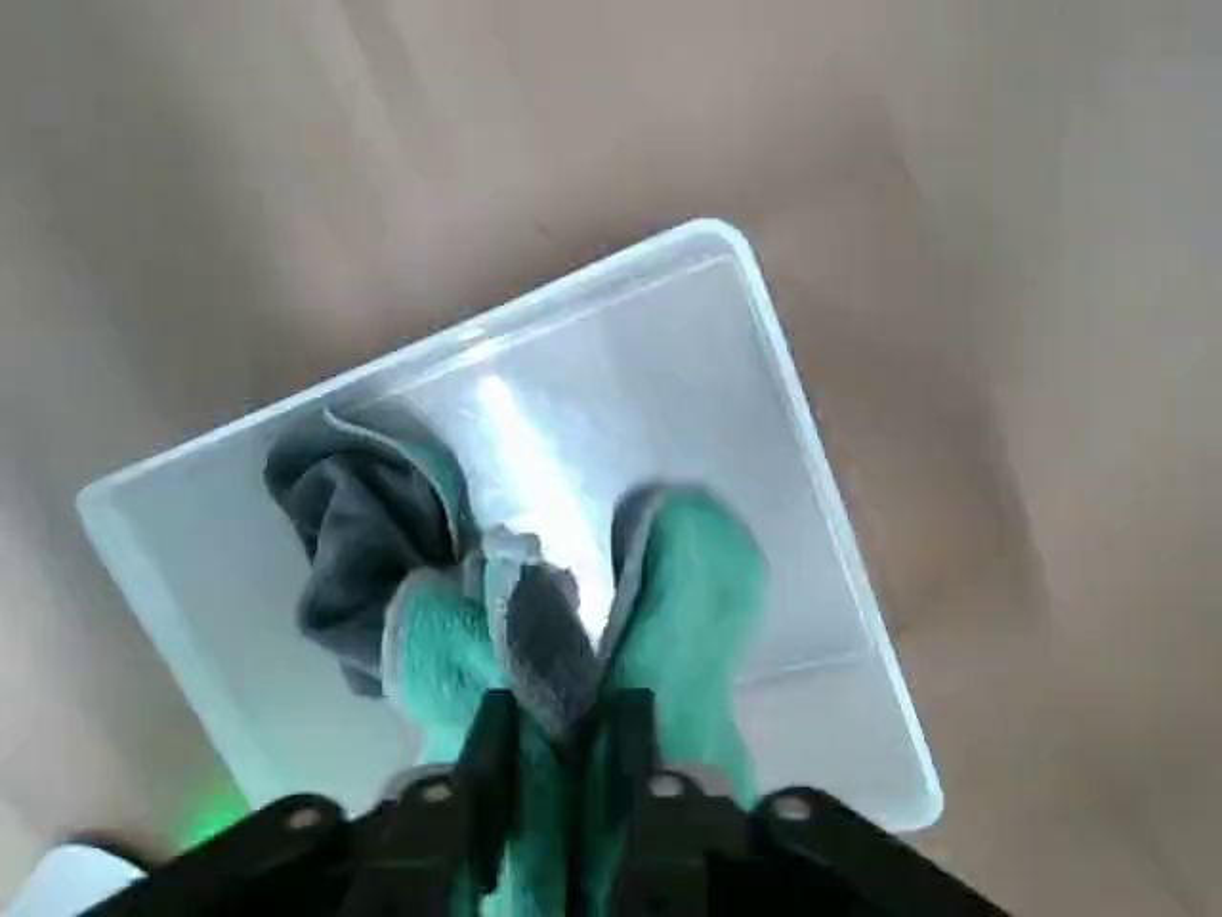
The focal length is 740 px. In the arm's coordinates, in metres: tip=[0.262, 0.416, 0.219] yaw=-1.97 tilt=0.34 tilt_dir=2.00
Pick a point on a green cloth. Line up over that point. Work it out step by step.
Green cloth: pixel (697, 577)
Spot straight below the gripper: (573, 720)
Error right in the picture ≈ 0.022 m
Error up in the picture ≈ 0.025 m
Picture right, in the arm's axes = (cos(yaw), sin(yaw)) = (cos(-1.97), sin(-1.97)) = (-0.389, -0.921)
Picture up, in the arm's axes = (-sin(yaw), cos(yaw)) = (0.921, -0.389)
Move = error right × picture right + error up × picture up = 0.022 × (-0.389, -0.921) + 0.025 × (0.921, -0.389) = (0.014, -0.030) m
New position = tip + move = (0.262, 0.416) + (0.014, -0.030) = (0.276, 0.386) m
Length of the move = √(0.014² + (-0.030)²) = 0.033 m
Lined up to begin with (within 0.02 m)? 0.033 ≥ 0.02, so no
